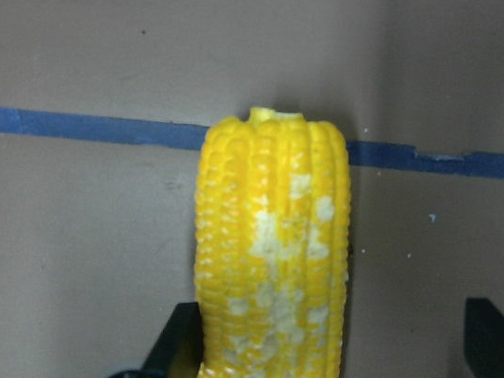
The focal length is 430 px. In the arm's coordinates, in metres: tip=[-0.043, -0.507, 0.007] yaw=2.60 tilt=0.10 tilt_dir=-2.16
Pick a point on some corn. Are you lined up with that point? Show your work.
Corn: at (273, 184)
Going straight down, the gripper lands at: (329, 311)
Gap right in the image ≈ -0.018 m
Gap up in the image ≈ 0.050 m
Image right, in the arm's axes = (cos(yaw), sin(yaw)) = (cos(2.60), sin(2.60)) = (-0.857, 0.516)
Image up, in the arm's axes = (-sin(yaw), cos(yaw)) = (-0.516, -0.857)
Move = gap right * image right + gap up * image up = -0.018 * (-0.857, 0.516) + 0.050 * (-0.516, -0.857) = (-0.010, -0.052) m
New position = tip + move = (-0.043, -0.507) + (-0.010, -0.052) = (-0.053, -0.559) m
Length of the move = sqrt((-0.010)^2 + (-0.052)^2) = 0.053 m
Lined up (within 0.02 m)? 0.053 >= 0.02, so no
